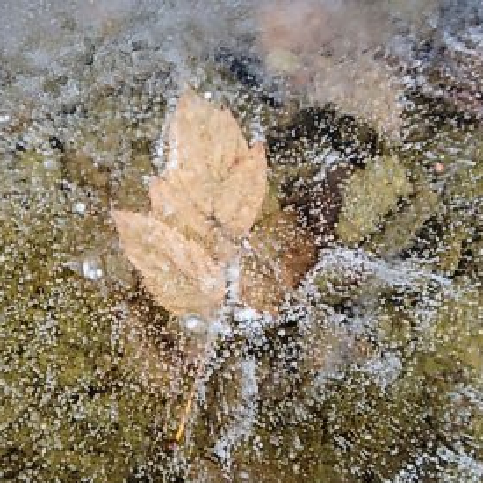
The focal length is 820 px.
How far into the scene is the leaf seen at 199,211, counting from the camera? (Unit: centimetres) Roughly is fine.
23 cm

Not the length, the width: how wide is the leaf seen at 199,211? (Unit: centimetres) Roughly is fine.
5 cm

